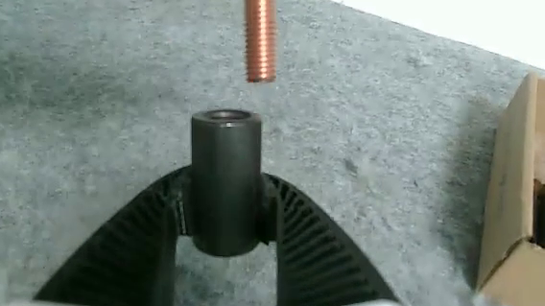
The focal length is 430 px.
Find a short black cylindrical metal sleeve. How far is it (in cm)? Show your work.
Location: (225, 152)
Endpoints: (223, 256), (228, 110)
Size in the image = √((228 - 223)² + (256 - 110)²) = 146 px
Actual size ≈ 3.9 cm
Depth = focal length × actual size / size in the image = 430 × 3.9 / 146 = 11.5 cm
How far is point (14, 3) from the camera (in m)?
0.408
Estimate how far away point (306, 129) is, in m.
0.302
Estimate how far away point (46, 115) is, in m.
0.287
